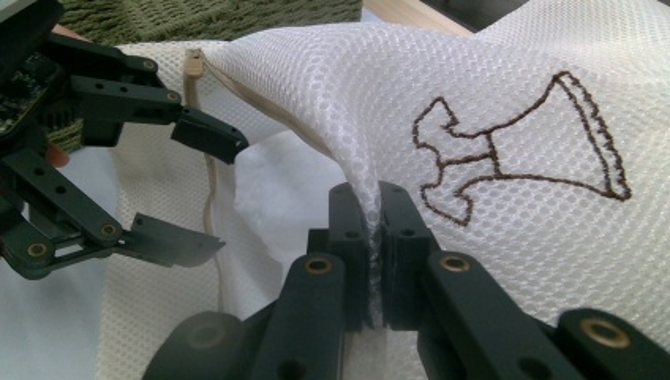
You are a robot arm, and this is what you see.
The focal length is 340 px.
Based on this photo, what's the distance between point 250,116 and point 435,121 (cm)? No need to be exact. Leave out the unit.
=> 13
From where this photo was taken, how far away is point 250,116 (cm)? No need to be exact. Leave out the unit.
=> 21
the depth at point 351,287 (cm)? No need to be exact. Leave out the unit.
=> 8
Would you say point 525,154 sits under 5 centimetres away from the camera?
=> No.
